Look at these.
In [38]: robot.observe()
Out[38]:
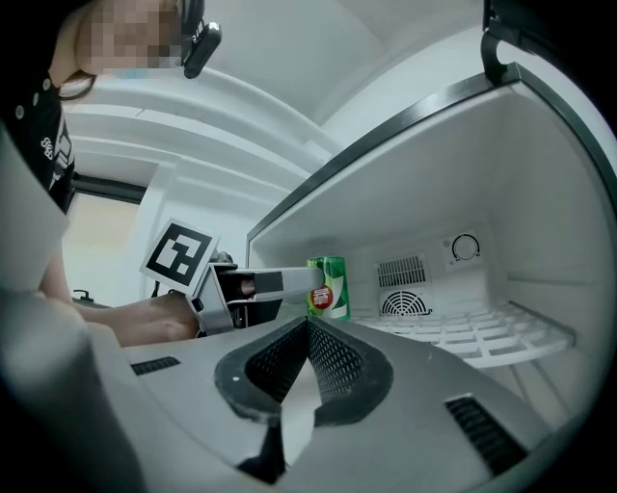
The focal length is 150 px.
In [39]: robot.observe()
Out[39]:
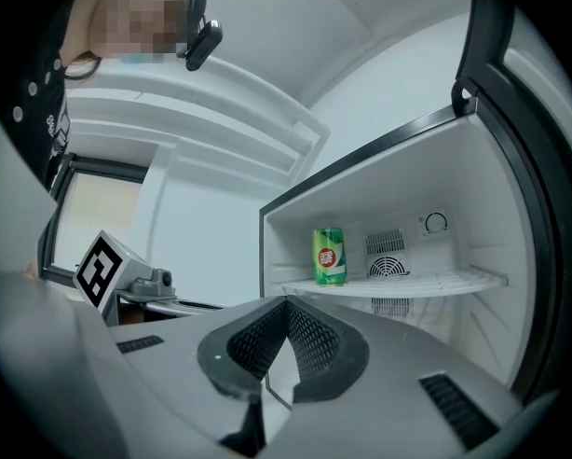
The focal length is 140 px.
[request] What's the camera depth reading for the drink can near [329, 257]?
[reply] Around 24.3 centimeters
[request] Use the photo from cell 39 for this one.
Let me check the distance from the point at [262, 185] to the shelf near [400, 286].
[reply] Around 109.1 centimeters
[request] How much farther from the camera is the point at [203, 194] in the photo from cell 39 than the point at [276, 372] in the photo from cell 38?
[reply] 74.6 centimeters
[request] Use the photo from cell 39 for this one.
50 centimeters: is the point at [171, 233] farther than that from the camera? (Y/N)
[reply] Y
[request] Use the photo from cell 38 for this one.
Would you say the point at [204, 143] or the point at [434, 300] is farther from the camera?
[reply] The point at [204, 143]
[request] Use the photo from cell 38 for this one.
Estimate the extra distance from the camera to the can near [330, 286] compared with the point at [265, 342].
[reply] Around 12.5 centimeters
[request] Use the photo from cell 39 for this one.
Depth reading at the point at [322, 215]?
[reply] Around 29.1 centimeters
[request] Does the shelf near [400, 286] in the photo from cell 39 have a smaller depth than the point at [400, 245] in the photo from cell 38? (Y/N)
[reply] Y
